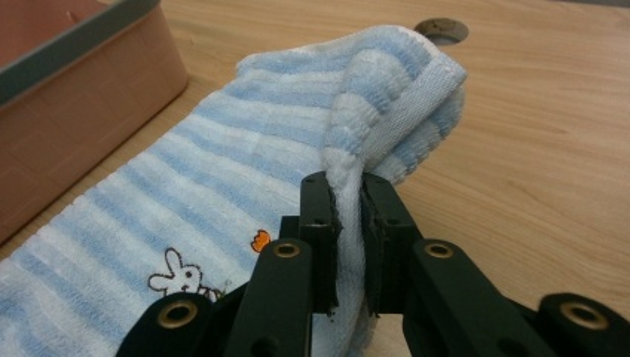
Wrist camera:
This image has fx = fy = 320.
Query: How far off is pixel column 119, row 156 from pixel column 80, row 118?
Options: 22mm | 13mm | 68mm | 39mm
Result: 39mm
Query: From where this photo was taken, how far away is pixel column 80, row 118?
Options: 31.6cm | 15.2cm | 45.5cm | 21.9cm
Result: 21.9cm
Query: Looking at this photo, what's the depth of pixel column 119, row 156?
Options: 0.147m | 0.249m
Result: 0.249m
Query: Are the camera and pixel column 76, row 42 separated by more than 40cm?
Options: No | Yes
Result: No
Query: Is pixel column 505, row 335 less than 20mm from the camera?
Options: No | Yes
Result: No
